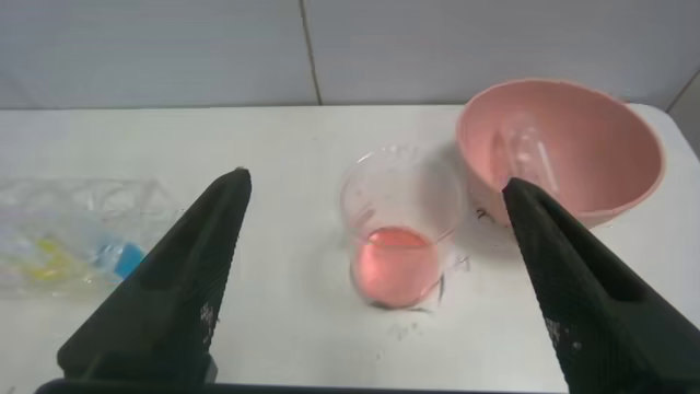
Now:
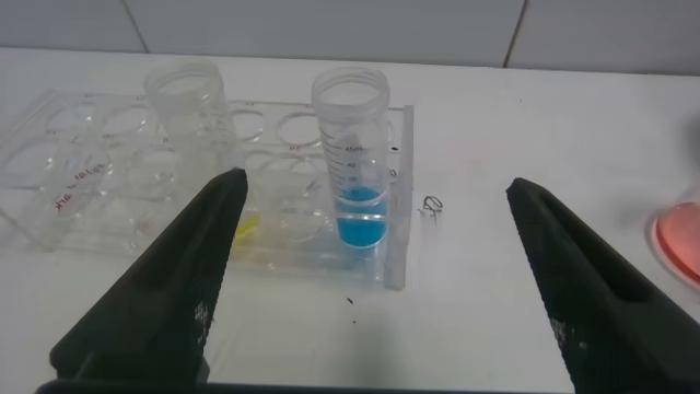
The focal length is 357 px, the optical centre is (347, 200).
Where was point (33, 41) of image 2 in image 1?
out of view
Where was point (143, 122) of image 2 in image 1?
[20, 184]
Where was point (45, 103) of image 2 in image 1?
out of view
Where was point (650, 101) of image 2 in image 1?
[420, 133]
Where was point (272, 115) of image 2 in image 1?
[119, 171]
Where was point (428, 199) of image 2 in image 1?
hidden
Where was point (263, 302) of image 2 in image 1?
[68, 324]
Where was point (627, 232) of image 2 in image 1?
[342, 255]
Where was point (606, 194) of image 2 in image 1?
[343, 223]
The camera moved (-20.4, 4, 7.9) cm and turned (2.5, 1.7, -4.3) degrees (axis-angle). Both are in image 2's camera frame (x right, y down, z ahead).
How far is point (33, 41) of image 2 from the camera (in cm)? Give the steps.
Same point in image 1: out of view, so can't triangulate
Depth ≈ 40.1 cm
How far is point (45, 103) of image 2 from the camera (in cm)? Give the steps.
Same point in image 1: out of view, so can't triangulate
Depth ≈ 33.2 cm
